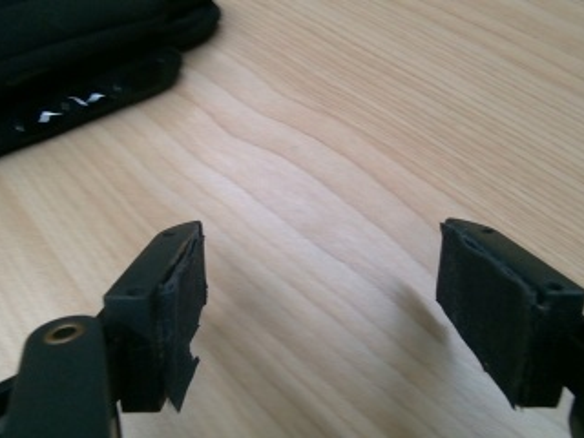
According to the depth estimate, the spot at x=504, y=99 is 6.1 in from the camera.
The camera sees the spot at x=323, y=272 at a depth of 4.6 in.
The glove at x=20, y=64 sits 5.2 in from the camera.
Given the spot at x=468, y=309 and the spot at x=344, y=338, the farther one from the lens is the spot at x=344, y=338.
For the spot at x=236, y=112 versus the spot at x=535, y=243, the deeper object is the spot at x=236, y=112.
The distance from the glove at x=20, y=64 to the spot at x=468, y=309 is 6.1 in.
